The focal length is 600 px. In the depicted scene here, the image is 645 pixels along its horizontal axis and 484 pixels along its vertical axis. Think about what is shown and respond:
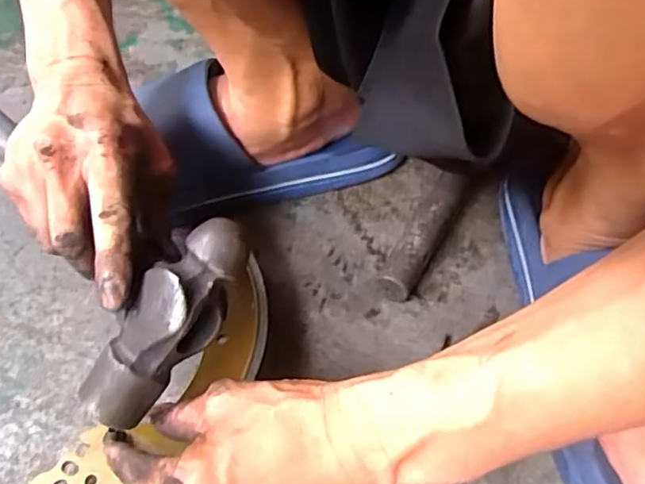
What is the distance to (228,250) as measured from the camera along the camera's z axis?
0.963 ft

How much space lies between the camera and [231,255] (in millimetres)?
294

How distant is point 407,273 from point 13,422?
269 mm

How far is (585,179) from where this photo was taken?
1.067 feet

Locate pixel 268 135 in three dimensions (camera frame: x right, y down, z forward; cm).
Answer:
(-4.0, -7.5, 43.0)

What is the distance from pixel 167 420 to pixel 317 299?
5.64 inches

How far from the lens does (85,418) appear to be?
0.359 meters

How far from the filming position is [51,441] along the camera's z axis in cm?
34.9

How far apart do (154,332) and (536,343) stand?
172mm

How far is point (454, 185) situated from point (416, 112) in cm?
21.9

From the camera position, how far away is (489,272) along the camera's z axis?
1.431 feet

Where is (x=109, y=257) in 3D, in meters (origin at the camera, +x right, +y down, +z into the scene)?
(-0.107, 0.008, 0.289)

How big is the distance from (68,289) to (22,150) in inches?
5.23

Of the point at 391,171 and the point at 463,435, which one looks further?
the point at 391,171

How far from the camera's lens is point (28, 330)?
400 millimetres

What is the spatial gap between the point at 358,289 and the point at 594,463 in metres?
0.174

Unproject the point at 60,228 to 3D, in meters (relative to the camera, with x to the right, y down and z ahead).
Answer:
(-0.139, -0.007, 0.306)

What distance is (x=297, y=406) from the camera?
0.274 metres

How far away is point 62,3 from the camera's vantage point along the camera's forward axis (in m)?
0.350

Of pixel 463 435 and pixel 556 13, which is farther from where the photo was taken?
pixel 463 435

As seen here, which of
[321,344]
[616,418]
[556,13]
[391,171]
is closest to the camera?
[556,13]

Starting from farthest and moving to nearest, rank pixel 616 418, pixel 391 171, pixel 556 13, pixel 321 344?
pixel 391 171 > pixel 321 344 > pixel 616 418 > pixel 556 13
